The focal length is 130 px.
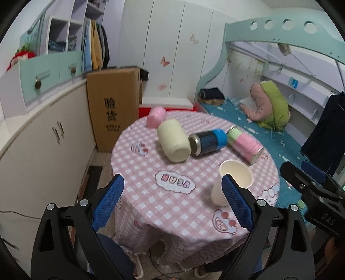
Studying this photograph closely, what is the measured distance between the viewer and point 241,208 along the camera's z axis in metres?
0.07

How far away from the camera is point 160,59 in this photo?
58.17 inches

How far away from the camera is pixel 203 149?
0.35 m

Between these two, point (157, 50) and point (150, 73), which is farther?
point (150, 73)

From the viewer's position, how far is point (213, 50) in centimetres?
147.2

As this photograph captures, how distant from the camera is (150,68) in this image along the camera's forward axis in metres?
1.53

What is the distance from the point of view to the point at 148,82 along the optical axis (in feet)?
5.35

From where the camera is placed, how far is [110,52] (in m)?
1.23

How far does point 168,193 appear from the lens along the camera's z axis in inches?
10.68

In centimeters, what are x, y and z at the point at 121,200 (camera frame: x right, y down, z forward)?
(-11.2, 13.4, 25.2)

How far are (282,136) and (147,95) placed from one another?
1.86 metres

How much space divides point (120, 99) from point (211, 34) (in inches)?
57.82

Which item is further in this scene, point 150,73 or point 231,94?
point 231,94

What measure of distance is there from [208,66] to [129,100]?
1.24 metres

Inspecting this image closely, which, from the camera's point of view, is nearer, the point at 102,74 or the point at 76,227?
the point at 76,227

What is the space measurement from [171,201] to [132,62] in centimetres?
169.0

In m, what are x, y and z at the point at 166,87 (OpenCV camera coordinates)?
(-0.083, -0.700, 1.713)

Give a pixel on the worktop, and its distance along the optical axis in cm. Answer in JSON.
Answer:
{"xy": [172, 207], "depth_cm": 24.3}
